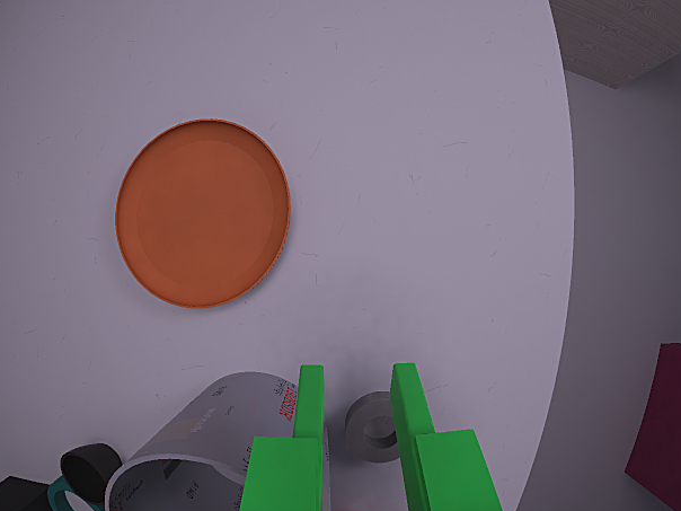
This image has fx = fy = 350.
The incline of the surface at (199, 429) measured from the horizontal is 88°.
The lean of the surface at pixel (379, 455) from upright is 89°.
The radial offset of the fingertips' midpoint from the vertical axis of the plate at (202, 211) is 0.148 meters.
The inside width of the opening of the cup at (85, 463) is 0.057 meters.
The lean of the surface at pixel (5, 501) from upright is 0°.
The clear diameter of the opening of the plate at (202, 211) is 0.152 meters.
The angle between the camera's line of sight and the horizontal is 89°.
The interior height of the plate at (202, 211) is 0.013 meters.
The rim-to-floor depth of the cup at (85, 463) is 0.041 meters.
